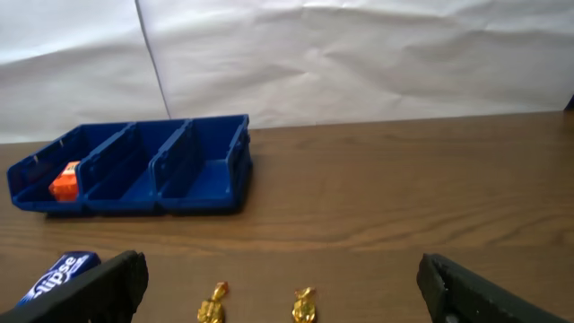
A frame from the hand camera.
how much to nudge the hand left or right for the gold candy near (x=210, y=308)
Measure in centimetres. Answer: 7 centimetres left.
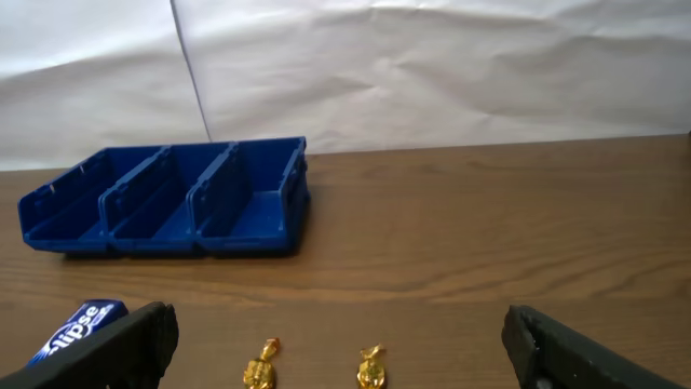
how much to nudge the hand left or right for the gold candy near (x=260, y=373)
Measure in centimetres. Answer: 6 centimetres left.
